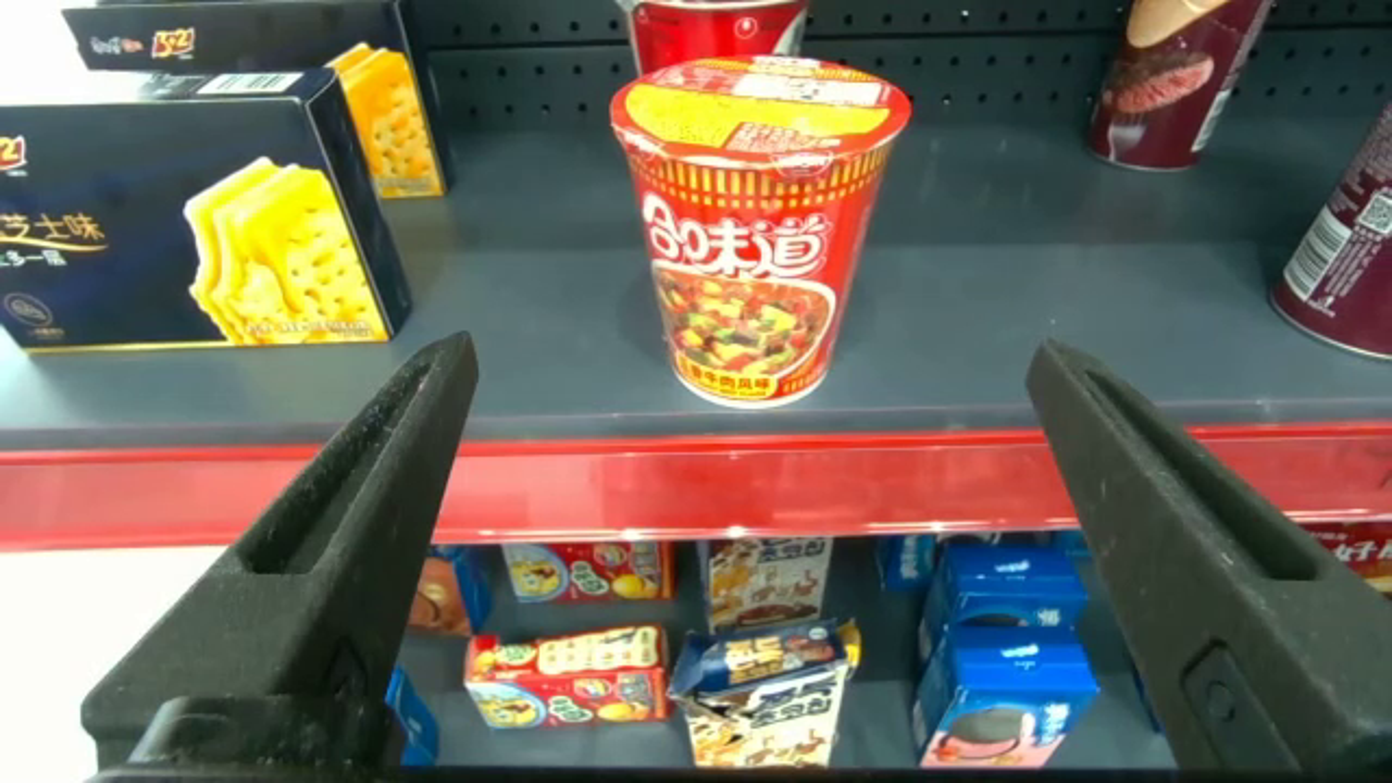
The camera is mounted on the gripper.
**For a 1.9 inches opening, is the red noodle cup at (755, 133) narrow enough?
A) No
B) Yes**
A)

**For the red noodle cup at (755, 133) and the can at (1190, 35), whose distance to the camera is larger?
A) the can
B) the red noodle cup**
A)

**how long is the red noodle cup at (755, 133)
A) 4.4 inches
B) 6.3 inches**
A)

